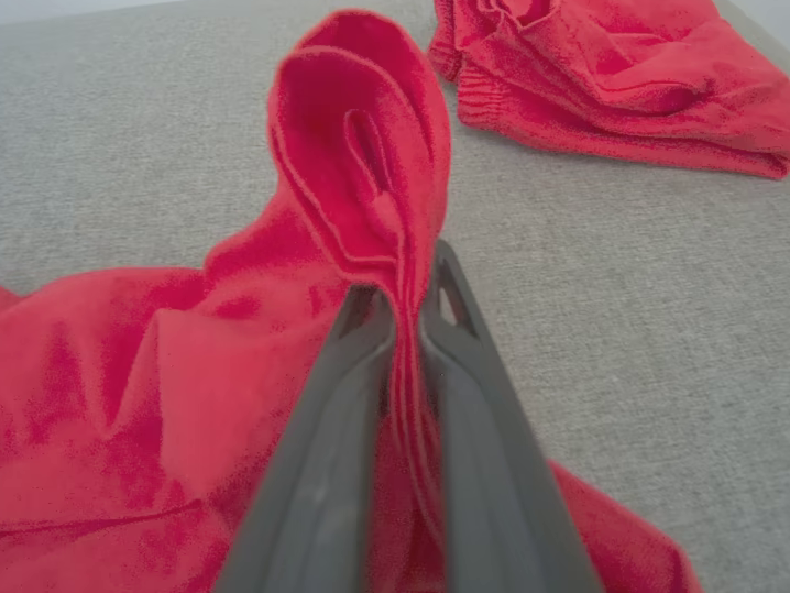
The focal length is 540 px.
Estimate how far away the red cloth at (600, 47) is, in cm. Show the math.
Actual span ≈ 14.9 cm
Endpoints: (438, 21), (788, 79)
Span in pixels = √((788 − 438)² + (79 − 21)²) = 355 px
Depth = focal length × actual span ÷ span in pixels = 540 × 14.9 ÷ 355 = 22.7 cm
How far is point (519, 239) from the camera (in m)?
0.202
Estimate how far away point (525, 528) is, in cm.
5.6
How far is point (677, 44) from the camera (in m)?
0.250
